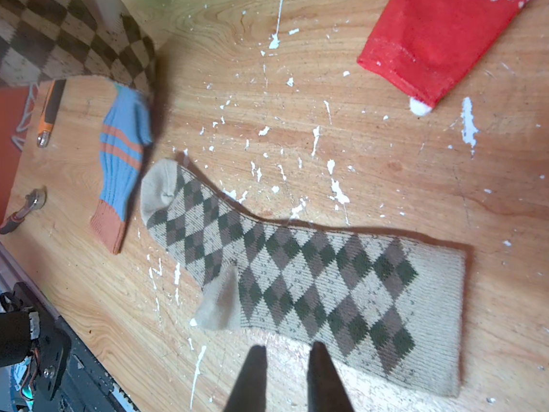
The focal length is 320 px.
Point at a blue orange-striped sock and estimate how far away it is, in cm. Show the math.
Pixel: (126, 125)
Endpoints: (96, 235), (139, 92)
Size in pixels = sqrt((139 - 96)**2 + (235 - 92)**2) = 149 px
Actual size ~ 17.9 cm
Distance from the camera = focal length * actual size / size in pixels = 320 * 17.9 / 149 = 38.4 cm
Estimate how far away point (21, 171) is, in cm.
59.7
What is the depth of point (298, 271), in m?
0.24
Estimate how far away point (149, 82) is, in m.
0.36
